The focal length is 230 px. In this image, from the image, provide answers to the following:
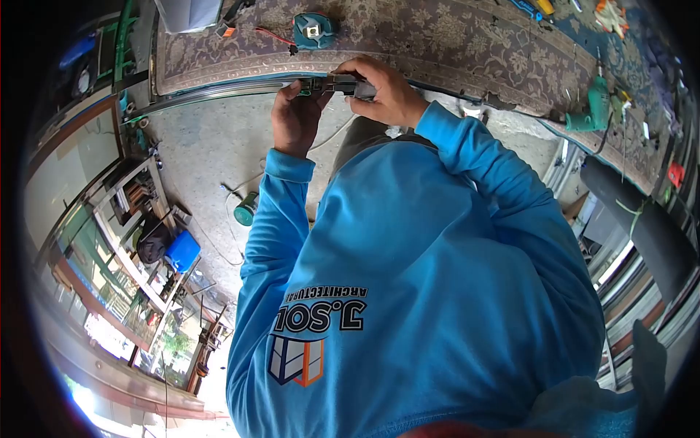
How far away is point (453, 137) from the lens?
0.28 meters

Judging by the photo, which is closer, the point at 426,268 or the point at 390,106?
the point at 426,268

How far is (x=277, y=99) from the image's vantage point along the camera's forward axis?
244 millimetres

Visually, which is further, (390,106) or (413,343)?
(390,106)

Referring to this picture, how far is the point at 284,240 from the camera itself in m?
0.32

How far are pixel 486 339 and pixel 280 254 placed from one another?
0.945 feet

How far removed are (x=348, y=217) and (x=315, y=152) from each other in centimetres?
112.8

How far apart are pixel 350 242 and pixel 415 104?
202mm

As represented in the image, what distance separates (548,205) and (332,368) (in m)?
0.31

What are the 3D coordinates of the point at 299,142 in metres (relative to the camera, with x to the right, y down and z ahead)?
(-0.104, -0.105, 0.305)

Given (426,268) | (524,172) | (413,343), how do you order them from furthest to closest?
(524,172)
(426,268)
(413,343)

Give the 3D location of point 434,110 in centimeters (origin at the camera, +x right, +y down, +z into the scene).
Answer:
(9.0, -14.7, 28.2)

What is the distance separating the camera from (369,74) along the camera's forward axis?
0.25 m

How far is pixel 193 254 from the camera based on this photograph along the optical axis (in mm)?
1811

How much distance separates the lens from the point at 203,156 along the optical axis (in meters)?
1.33

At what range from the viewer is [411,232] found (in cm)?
23.3

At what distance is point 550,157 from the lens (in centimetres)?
112.4

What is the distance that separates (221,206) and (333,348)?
190.9 centimetres

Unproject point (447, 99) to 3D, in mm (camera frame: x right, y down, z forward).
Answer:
(404, -614, 1028)

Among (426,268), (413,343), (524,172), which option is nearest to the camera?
(413,343)

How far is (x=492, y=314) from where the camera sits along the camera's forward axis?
14.2 cm

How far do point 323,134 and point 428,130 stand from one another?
1.05 metres

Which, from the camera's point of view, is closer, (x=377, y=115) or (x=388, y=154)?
(x=377, y=115)
